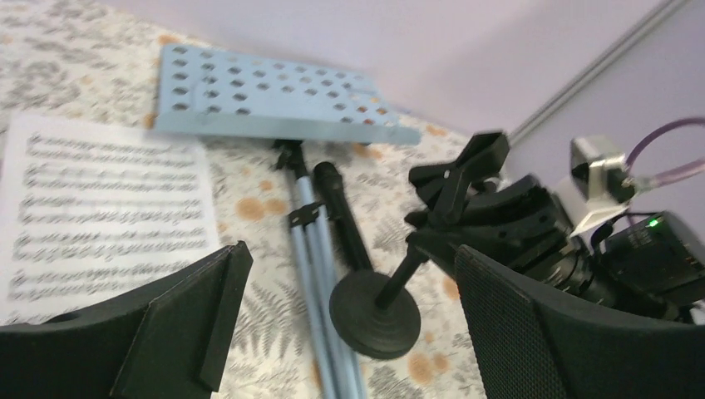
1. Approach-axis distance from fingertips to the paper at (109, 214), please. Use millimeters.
168 millimeters forward.
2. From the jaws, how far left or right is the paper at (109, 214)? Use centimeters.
Something like 27.7 centimeters to the left.
